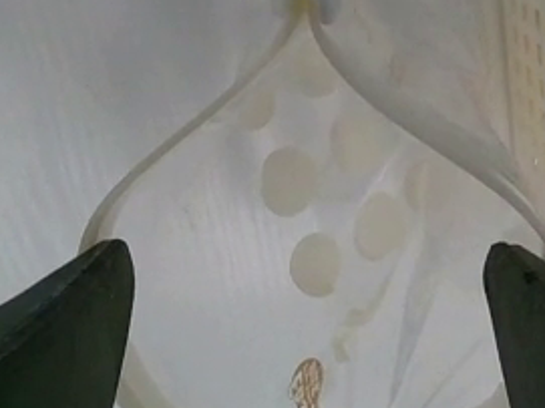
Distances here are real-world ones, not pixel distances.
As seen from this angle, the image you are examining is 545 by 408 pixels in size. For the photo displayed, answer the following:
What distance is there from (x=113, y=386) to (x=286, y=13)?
0.152 meters

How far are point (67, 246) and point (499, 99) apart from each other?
15.8 cm

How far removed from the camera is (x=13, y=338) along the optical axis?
9.8 cm

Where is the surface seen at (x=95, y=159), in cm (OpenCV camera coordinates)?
(-5.7, -1.5, 25.6)

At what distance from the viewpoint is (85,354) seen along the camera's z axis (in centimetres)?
12.2

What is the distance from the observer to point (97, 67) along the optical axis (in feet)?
0.807

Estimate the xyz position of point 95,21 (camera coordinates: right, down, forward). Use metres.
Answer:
(-0.054, -0.056, 0.241)

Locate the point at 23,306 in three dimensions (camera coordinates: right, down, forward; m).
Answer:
(-0.034, 0.014, 0.111)

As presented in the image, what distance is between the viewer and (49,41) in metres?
0.240

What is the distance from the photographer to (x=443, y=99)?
0.897 ft

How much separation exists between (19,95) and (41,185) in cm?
3.0

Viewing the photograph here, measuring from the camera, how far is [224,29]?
251mm

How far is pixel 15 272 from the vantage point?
0.863 feet

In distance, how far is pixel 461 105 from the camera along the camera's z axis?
276 millimetres

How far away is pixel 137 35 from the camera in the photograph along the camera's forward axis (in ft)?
0.805
